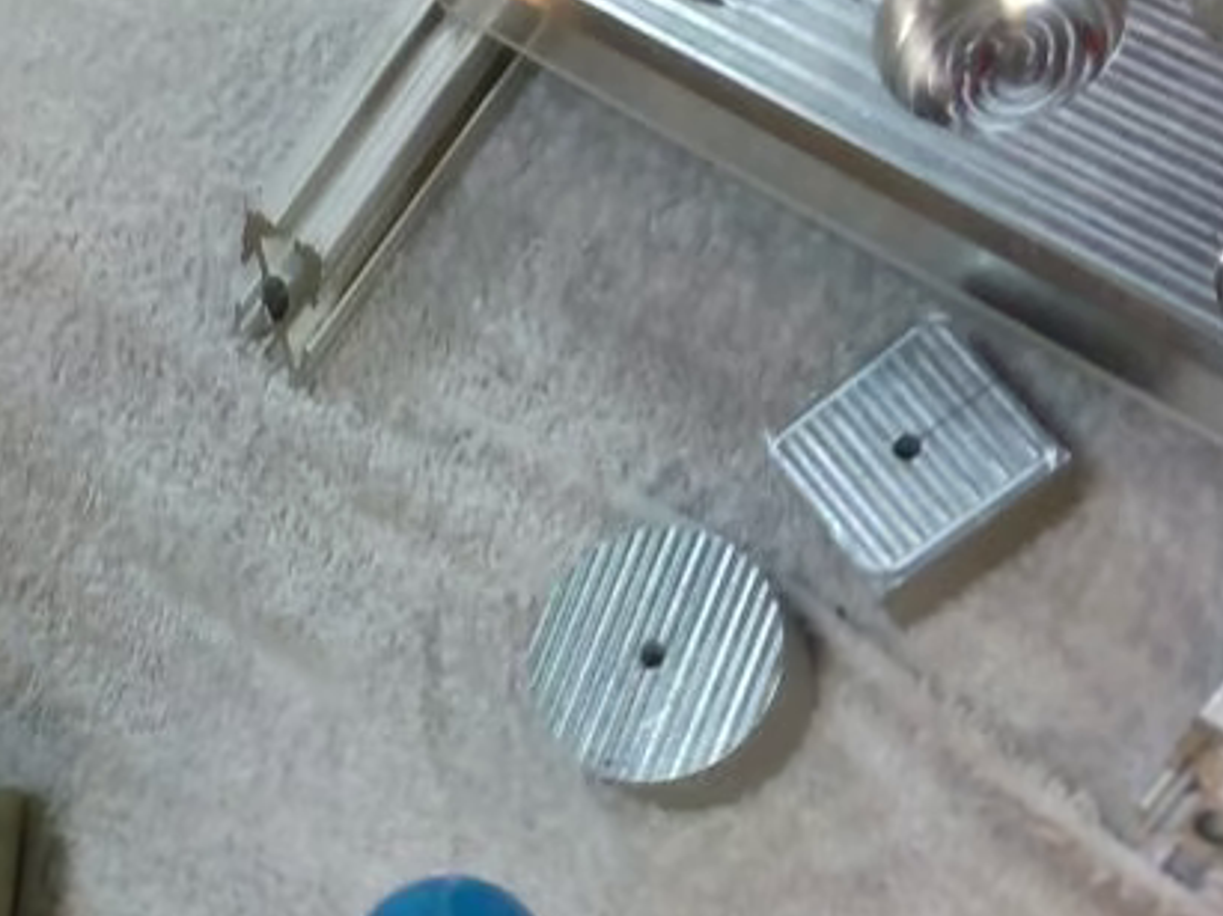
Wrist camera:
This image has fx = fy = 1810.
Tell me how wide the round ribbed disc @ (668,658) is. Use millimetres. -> approx. 48 millimetres
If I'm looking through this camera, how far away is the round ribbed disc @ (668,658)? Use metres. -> approx. 0.336 metres
